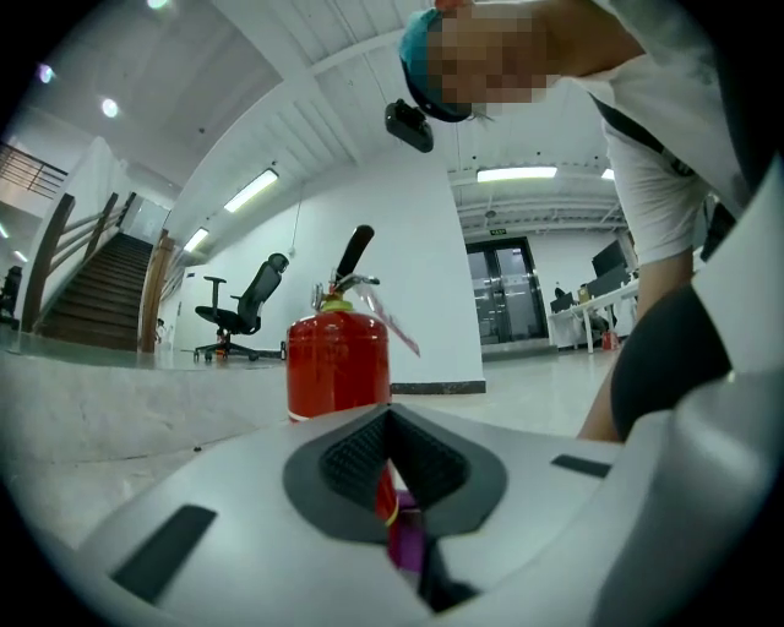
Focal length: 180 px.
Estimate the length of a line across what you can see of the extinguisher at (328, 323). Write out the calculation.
Actual span ≈ 9.5 cm
Opposite edges: (291, 325), (380, 321)
Span in pixels = √((380 - 291)² + (325 - 321)²) = 89 px
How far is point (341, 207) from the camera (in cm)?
194.0
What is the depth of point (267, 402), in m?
0.740
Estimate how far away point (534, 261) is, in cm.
333.8
